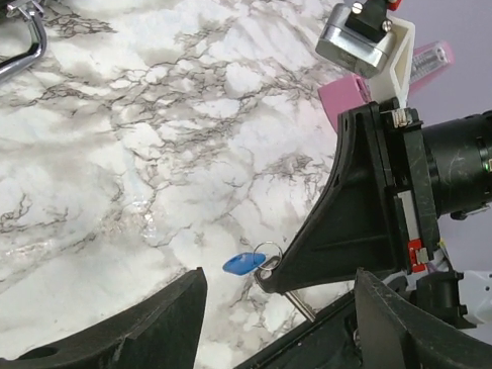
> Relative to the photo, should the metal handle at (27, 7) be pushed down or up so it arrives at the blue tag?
down
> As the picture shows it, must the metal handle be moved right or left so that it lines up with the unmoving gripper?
right
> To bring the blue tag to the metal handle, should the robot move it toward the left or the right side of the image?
left
